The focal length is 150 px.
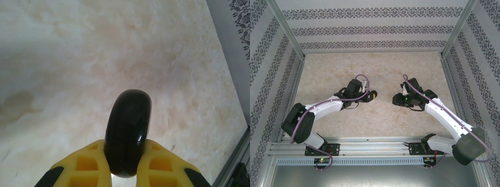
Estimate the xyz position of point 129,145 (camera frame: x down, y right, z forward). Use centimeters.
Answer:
(2.3, 0.3, 7.0)

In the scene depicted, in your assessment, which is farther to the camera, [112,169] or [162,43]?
[162,43]

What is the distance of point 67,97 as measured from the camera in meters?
0.185

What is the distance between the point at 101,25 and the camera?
0.234 metres

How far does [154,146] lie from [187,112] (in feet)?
0.881

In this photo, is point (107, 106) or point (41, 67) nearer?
point (41, 67)

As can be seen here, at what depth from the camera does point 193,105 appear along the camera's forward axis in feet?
1.126

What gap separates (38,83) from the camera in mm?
169

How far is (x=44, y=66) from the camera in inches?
6.91

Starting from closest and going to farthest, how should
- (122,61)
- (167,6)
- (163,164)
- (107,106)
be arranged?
1. (163,164)
2. (107,106)
3. (122,61)
4. (167,6)

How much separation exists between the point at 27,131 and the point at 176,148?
242 millimetres

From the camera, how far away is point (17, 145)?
148mm

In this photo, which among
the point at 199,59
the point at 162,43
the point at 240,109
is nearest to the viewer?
the point at 162,43

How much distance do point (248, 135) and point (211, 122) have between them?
0.257m

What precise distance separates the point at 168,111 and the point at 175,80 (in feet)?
0.242

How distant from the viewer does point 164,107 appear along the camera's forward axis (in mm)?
284

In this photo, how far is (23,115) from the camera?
15.6 cm

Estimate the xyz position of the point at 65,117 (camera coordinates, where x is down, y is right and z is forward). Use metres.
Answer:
(0.026, -0.067, 0.179)

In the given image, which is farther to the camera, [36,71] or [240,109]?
[240,109]

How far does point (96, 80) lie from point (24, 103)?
0.090 m

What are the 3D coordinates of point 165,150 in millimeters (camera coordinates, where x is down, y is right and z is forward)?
(28, 21, 77)

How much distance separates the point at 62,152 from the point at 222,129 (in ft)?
1.340

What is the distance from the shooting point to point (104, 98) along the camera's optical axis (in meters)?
0.214
